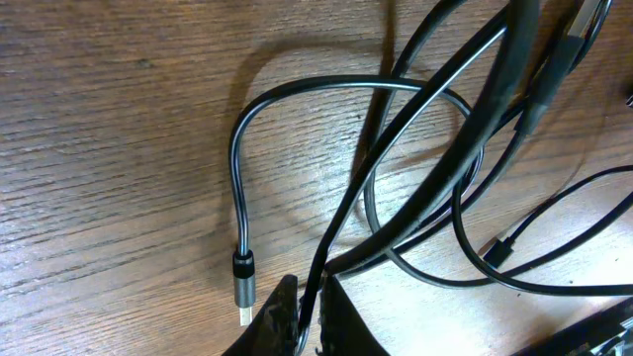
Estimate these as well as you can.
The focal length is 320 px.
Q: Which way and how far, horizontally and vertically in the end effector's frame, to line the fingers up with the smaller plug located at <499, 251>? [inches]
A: Right by 4.6 inches; down by 2.3 inches.
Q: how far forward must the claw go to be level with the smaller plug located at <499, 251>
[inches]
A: Approx. 3.6 inches.
